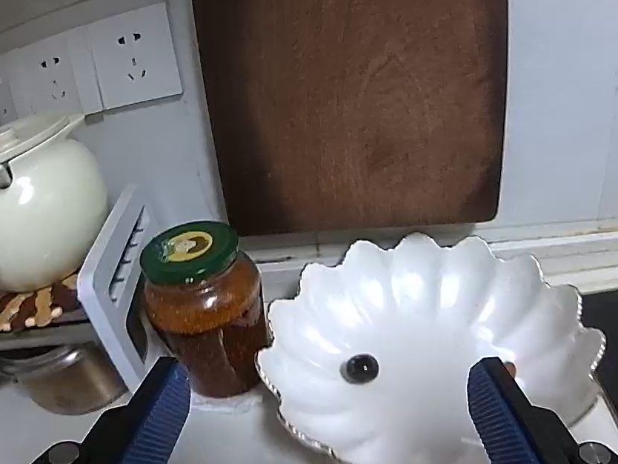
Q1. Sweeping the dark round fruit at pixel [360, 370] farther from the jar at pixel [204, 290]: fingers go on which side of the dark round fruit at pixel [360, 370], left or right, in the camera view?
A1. Left.

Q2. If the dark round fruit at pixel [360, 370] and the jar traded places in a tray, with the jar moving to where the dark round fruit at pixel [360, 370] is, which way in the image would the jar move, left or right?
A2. Right.

